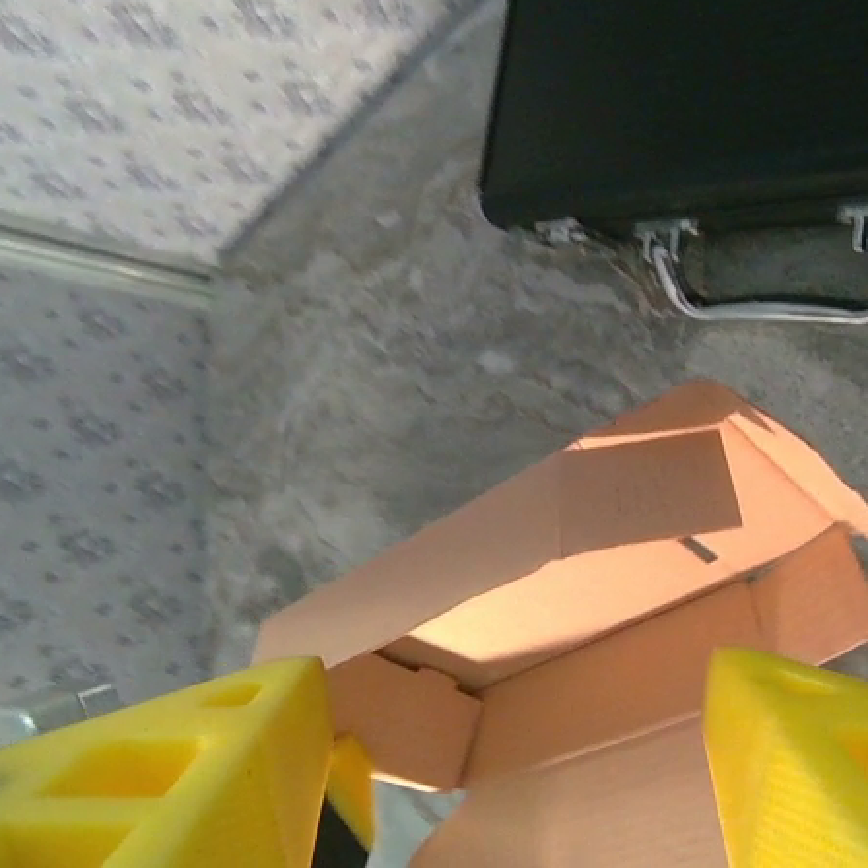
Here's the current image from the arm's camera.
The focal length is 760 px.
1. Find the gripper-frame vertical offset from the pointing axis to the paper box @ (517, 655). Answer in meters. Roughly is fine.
Move 0.15 meters down.
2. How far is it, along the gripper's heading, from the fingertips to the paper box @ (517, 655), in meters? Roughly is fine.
Around 0.16 meters forward.
